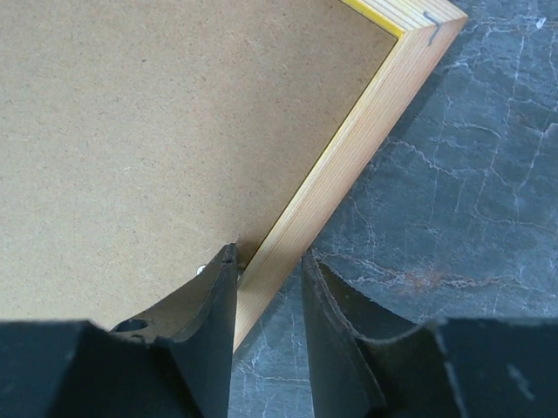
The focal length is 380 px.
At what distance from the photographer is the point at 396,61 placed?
135 millimetres

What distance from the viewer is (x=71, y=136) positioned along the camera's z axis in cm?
15.2

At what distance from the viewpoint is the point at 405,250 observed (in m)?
0.16

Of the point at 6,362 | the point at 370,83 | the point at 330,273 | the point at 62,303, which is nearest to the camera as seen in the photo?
the point at 6,362

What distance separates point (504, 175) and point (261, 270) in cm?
10.2

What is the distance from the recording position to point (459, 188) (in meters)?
0.15

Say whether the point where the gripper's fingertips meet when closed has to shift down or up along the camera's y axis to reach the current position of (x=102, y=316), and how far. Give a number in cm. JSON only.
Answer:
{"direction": "down", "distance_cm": 3.1}

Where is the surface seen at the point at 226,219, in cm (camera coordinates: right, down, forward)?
(-2.2, 0.4, 15.4)

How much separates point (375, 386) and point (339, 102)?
0.365 feet

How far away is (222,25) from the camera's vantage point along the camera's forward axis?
0.459 feet

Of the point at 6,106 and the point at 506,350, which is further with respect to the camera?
the point at 6,106

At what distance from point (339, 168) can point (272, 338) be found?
0.272 ft

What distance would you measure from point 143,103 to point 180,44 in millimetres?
27

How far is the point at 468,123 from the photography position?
14.5 centimetres

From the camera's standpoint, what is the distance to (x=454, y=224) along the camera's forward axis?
5.99 inches

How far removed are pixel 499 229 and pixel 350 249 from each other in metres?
0.06

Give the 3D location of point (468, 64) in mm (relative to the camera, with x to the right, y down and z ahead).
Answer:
(71, -54, 141)

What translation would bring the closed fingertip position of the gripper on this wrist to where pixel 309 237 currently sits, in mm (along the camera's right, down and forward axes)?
(15, -6, 3)

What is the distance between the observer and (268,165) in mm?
149

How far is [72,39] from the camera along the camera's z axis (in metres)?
0.14

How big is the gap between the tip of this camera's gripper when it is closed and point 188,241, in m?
0.04

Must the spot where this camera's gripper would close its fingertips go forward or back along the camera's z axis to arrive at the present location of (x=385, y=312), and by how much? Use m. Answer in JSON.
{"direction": "back", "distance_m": 0.066}

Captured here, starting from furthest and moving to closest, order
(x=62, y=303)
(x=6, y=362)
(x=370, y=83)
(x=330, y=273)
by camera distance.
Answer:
(x=62, y=303) → (x=370, y=83) → (x=330, y=273) → (x=6, y=362)

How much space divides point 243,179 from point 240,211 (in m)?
0.01

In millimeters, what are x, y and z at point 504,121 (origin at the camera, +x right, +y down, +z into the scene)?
(85, -33, 143)

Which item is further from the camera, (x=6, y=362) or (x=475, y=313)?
(x=475, y=313)

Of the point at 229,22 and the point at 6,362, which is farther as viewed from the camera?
the point at 229,22
